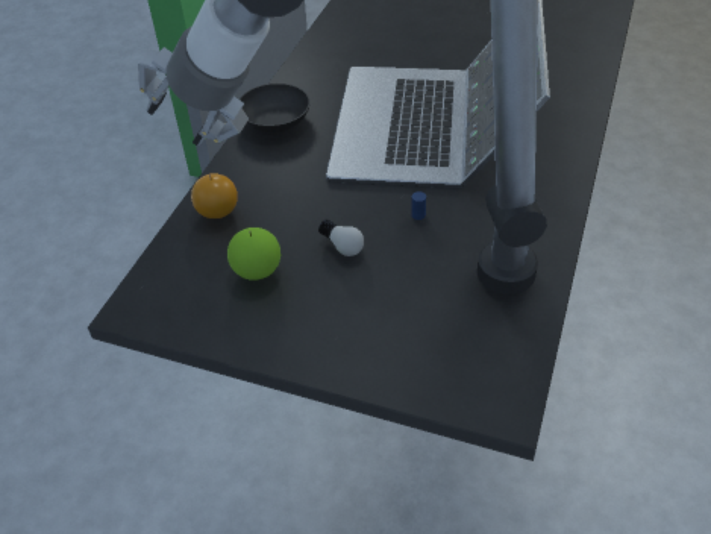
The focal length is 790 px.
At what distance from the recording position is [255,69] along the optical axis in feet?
9.300

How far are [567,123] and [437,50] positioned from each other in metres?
0.343

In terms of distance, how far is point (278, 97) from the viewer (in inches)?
59.33

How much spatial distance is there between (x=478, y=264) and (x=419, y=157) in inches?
11.15

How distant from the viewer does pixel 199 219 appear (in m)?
1.297

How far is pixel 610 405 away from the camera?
2.125 metres

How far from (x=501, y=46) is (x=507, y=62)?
0.069 feet

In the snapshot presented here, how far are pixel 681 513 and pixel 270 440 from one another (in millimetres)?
1043

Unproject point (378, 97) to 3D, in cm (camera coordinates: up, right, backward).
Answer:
(32.2, 4.3, -150.0)

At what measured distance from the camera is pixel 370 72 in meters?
1.563

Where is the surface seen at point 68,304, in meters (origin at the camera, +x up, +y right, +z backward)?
(-0.116, -0.894, -2.448)

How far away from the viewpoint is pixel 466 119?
1434 millimetres

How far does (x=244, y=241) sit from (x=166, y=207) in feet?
5.523

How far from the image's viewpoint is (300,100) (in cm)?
148.7

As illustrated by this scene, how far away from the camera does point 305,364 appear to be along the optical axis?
1.083m

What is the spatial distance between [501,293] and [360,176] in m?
0.337

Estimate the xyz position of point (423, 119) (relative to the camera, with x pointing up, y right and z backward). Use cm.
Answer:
(27.1, 12.5, -144.7)

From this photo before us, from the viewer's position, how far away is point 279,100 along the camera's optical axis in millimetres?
1506
